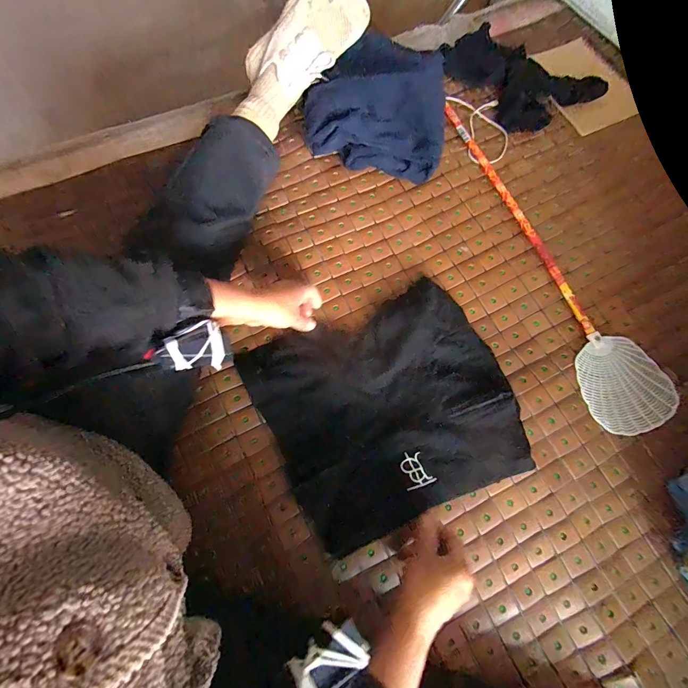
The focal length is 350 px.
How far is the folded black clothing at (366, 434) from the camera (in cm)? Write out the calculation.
Endpoints: (284, 469), (503, 371)
Actual span ≈ 32.9 cm
Span in the image = sqrt((503 - 284)^2 + (469 - 371)^2) = 240 px
Distance from the camera = focal length * actual span / span in the image = 350 * 32.9 / 240 = 48.0 cm
